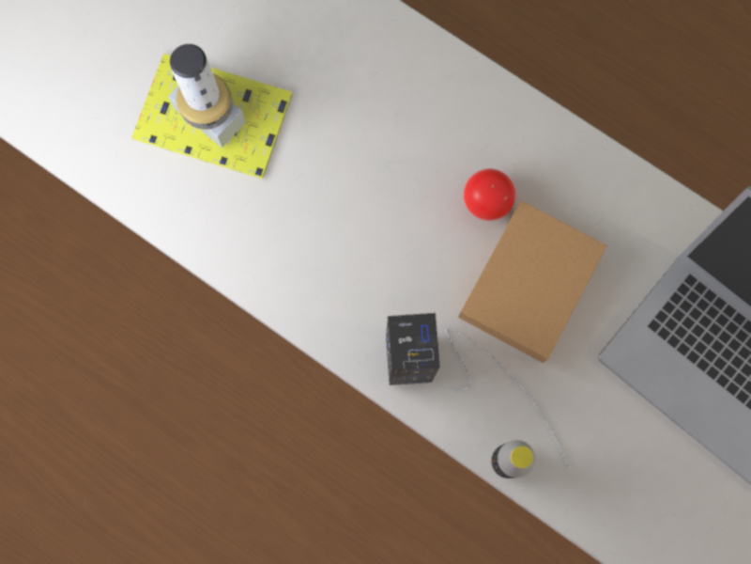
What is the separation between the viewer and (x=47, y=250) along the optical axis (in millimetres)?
2437

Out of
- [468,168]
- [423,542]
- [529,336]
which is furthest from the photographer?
[423,542]

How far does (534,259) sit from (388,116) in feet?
1.12

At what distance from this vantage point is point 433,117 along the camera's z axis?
5.618 feet

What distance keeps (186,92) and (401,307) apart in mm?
466

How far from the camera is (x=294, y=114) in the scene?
1713 millimetres

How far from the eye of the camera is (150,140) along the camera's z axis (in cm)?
169.1

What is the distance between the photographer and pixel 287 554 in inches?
90.50

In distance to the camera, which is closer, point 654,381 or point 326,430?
point 654,381

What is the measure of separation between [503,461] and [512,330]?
0.703 ft

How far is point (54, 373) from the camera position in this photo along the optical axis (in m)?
2.38

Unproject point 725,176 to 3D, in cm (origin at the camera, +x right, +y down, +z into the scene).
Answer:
(83.2, -25.1, 247.9)

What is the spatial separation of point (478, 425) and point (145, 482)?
3.319 ft

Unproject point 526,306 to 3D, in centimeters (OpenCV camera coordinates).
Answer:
(23.1, 3.8, 159.7)

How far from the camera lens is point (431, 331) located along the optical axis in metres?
1.44

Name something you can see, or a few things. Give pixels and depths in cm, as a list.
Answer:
- can (194, 76): 148.0 cm

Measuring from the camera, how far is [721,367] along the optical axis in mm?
1616

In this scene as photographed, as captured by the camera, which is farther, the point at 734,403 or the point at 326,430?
the point at 326,430
